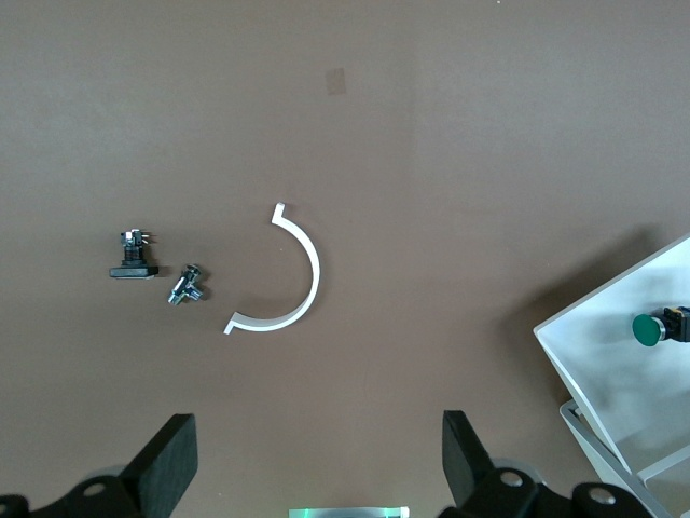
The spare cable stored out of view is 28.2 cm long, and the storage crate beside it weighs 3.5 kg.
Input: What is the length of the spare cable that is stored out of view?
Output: The spare cable is 28.2 cm long.
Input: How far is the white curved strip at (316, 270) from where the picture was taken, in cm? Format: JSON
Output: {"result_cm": 56.4}
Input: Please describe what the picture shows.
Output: The picture shows a brownish surface seen from above, with small mechanical parts and a pale arc-shaped piece on it, a white container holding a green-capped part at the right, and two dark gripper fingers at the bottom.
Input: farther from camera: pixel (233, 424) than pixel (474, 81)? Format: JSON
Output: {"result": true}
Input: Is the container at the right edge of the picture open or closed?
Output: The container is open.
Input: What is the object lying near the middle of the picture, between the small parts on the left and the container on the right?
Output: It is a white strip curved into an arc.
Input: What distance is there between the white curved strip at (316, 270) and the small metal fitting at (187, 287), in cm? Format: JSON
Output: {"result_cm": 17.7}
